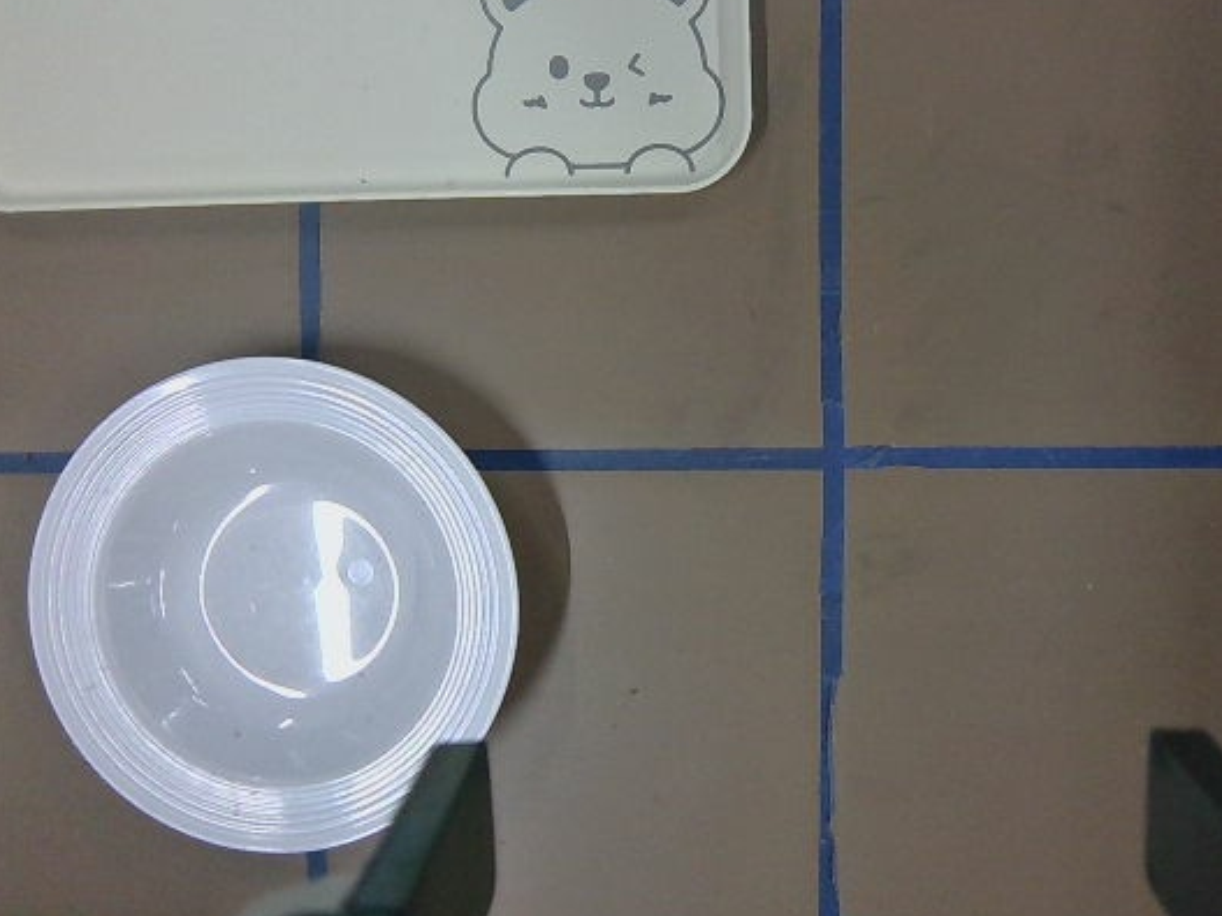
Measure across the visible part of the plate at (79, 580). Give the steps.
Actual size ≈ 22.2 cm
Opposite edges: (88, 764), (449, 437)
Apparent size = √((449 - 88)² + (764 - 437)²) = 487 px
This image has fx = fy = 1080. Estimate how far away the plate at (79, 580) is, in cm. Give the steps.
Distance = focal length · actual size / apparent size = 1080 · 22.2 / 487 = 49.2 cm
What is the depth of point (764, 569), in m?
0.50
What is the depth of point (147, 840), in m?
0.52
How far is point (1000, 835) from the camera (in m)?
0.50
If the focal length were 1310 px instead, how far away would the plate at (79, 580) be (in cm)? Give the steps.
Distance = focal length · actual size / apparent size = 1310 · 22.2 / 487 = 59.7 cm
